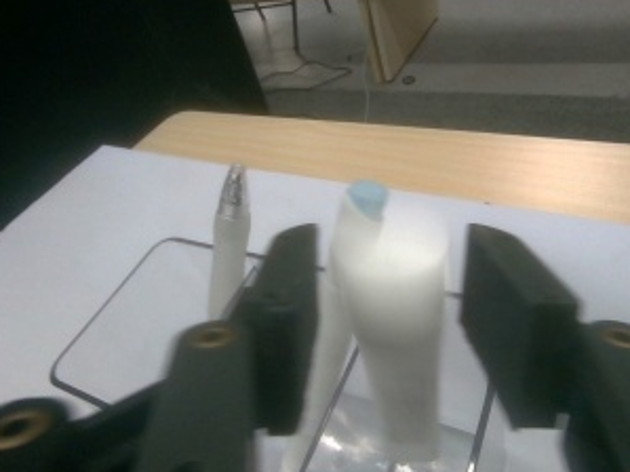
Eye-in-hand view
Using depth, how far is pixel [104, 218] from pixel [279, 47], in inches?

79.7

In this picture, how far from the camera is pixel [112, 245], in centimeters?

36.5

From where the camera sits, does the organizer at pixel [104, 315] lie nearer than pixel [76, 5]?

Yes

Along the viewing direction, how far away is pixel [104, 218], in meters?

0.394

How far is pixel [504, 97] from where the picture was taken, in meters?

1.483

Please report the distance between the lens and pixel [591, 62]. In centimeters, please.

148.3

